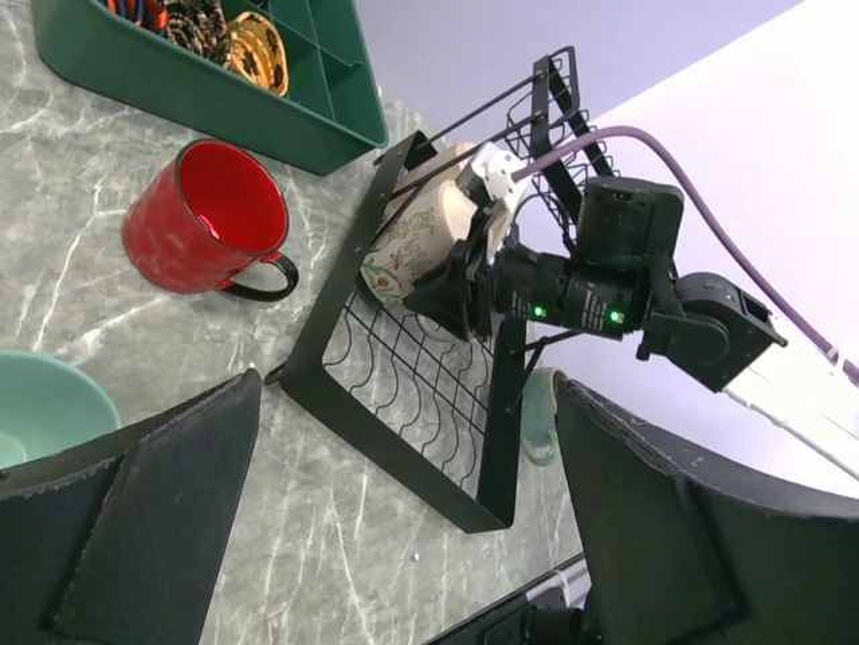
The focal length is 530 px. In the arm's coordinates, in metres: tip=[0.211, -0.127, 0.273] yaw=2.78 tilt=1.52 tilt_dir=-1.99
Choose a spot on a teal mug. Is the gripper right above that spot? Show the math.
Teal mug: at (55, 409)
Where the gripper would land: (39, 525)
Gap right in the picture ≈ -0.026 m (as if seen from straight overhead; perspective puts the point's pixel right of the landing spot)
Gap up in the picture ≈ 0.050 m
Picture right, in the arm's axes = (cos(yaw), sin(yaw)) = (cos(2.78), sin(2.78)) = (-0.935, 0.354)
Picture up, in the arm's axes = (-sin(yaw), cos(yaw)) = (-0.354, -0.935)
Move = gap right × picture right + gap up × picture up = -0.026 × (-0.935, 0.354) + 0.050 × (-0.354, -0.935) = (0.007, -0.056) m
New position = tip + move = (0.211, -0.127) + (0.007, -0.056) = (0.218, -0.183) m
Length of the move = √(0.007² + (-0.056)²) = 0.056 m
Lined up (within 0.02 m)? 0.056 ≥ 0.02, so no
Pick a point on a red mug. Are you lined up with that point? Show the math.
Red mug: at (185, 249)
Where the gripper would land: (39, 525)
Gap right in the picture ≈ -0.002 m
Gap up in the picture ≈ 0.169 m
Picture right, in the arm's axes = (cos(yaw), sin(yaw)) = (cos(2.78), sin(2.78)) = (-0.935, 0.354)
Picture up, in the arm's axes = (-sin(yaw), cos(yaw)) = (-0.354, -0.935)
Move = gap right × picture right + gap up × picture up = -0.002 × (-0.935, 0.354) + 0.169 × (-0.354, -0.935) = (-0.058, -0.159) m
New position = tip + move = (0.211, -0.127) + (-0.058, -0.159) = (0.153, -0.286) m
Length of the move = √((-0.058)² + (-0.159)²) = 0.169 m
Lined up (within 0.02 m)? 0.169 ≥ 0.02, so no
